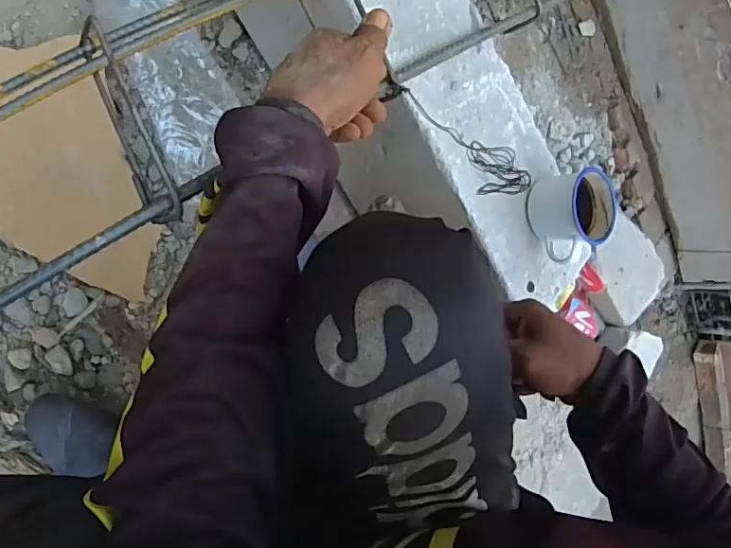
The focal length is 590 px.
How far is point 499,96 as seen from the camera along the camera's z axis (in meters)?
0.57

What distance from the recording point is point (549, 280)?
2.029ft

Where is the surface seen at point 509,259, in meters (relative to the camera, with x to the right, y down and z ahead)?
(0.148, -0.013, 0.587)

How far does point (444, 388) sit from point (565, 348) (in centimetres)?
20.6

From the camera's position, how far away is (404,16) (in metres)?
0.51

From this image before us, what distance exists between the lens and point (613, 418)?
41.1cm

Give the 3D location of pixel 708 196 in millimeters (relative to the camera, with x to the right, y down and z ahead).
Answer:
(638, -123, 940)

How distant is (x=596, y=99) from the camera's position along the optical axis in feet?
3.04

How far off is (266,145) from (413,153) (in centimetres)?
28.1

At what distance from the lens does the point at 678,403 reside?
1.11 meters

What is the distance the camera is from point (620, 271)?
92.7cm

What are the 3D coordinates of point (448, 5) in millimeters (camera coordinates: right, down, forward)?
(87, -266, 535)

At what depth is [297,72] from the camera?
12.79 inches

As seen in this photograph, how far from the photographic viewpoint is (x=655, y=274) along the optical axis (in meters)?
0.97

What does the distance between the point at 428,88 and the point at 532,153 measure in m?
0.15
